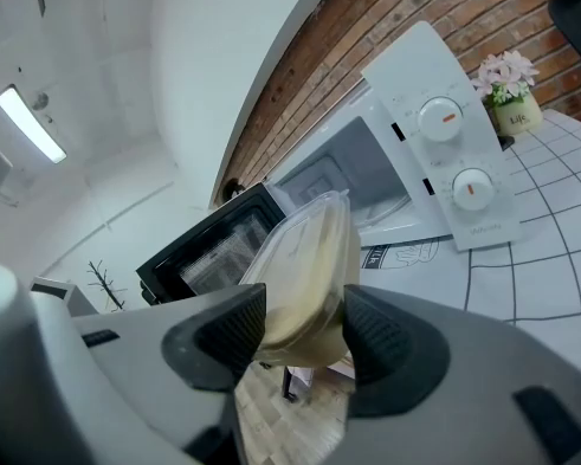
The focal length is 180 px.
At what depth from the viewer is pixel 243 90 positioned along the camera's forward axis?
2.229 feet

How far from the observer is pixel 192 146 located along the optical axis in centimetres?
161.3

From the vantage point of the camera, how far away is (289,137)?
878 mm

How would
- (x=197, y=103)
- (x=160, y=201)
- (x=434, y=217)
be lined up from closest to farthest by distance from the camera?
(x=434, y=217) < (x=197, y=103) < (x=160, y=201)

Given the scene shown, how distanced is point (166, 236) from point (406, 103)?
3357 millimetres

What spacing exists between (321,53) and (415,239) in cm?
72.9

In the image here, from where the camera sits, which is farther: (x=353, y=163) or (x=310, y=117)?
(x=310, y=117)

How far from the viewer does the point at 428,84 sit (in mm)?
93

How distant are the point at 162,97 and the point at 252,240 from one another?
7.710 feet

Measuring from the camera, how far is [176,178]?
278.7cm

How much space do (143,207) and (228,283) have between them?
322.1cm

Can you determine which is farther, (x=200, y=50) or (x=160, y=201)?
(x=160, y=201)

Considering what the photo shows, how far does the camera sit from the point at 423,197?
198 millimetres

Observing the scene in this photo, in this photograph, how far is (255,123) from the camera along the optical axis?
0.98 metres

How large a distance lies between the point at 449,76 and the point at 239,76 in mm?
900

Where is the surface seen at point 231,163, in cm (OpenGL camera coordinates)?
(-56.1, 62.4, -153.8)

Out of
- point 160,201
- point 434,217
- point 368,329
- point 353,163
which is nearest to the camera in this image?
point 368,329

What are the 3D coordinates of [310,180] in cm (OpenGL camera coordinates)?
(6.1, 15.7, -52.0)

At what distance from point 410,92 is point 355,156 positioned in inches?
16.23

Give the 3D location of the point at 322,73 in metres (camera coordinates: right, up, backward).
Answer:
(0.120, 0.619, -0.524)

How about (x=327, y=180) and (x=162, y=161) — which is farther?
(x=162, y=161)

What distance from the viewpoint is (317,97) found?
24.10 inches

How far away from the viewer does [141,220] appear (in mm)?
2542
